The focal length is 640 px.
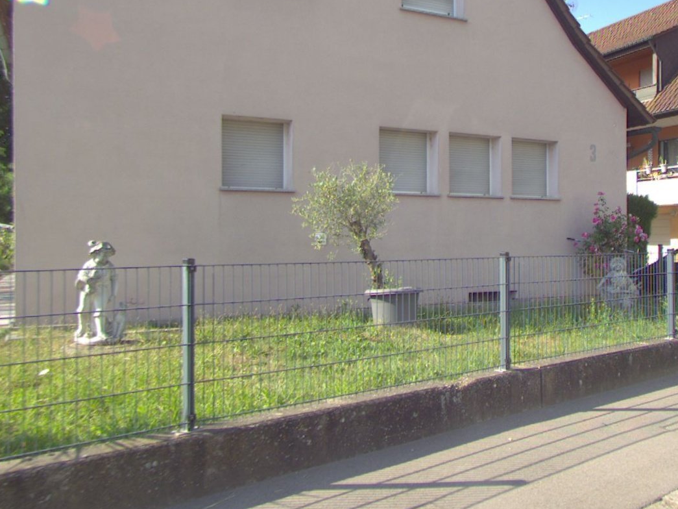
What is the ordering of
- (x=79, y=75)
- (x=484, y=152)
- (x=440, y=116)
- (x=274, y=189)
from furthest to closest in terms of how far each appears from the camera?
(x=484, y=152)
(x=440, y=116)
(x=274, y=189)
(x=79, y=75)

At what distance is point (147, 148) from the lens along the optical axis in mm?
8409

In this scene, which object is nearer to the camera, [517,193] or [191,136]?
[191,136]

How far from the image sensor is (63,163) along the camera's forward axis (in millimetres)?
8085

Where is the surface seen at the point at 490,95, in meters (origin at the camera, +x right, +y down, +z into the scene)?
(2.50, -2.51, 10.32)

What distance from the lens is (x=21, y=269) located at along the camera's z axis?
26.1 ft

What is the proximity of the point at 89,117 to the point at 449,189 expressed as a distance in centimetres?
525

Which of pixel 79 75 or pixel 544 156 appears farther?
pixel 544 156

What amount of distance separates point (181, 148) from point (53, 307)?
7.95 ft

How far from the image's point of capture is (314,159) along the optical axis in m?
9.25

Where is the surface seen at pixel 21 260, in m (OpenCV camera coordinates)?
(-3.73, 0.06, 7.95)

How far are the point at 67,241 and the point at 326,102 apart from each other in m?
3.83

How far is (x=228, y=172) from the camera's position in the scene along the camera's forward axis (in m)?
9.08

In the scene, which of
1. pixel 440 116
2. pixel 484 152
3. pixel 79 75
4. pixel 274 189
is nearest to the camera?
pixel 79 75

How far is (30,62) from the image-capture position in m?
7.90

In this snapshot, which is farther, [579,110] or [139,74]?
[579,110]

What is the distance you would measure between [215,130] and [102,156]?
1.43 m

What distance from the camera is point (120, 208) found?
8325 millimetres

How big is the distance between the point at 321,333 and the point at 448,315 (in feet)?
6.15

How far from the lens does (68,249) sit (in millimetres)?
8093

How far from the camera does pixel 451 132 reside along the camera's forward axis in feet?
33.0

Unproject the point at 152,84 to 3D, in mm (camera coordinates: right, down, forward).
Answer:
(-2376, -2108, 8411)

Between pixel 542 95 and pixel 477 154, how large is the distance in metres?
1.54
